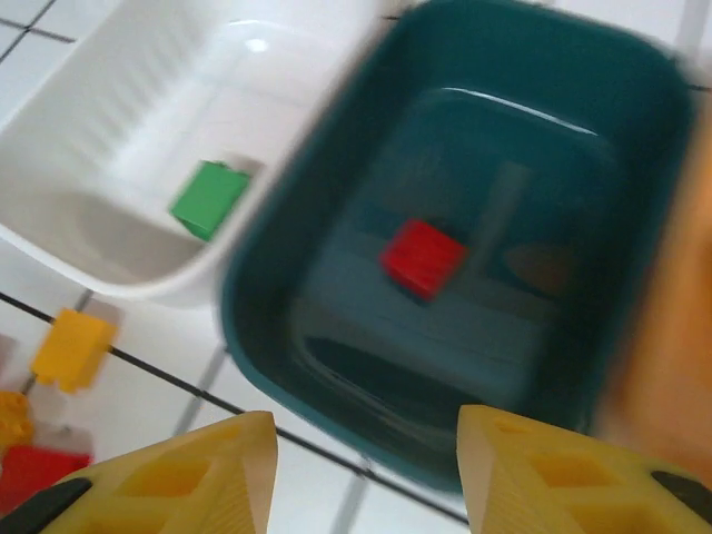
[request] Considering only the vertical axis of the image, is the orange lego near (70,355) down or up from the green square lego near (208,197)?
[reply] down
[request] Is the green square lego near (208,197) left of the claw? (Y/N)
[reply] Y
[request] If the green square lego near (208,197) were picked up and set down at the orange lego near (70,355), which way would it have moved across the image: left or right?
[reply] left
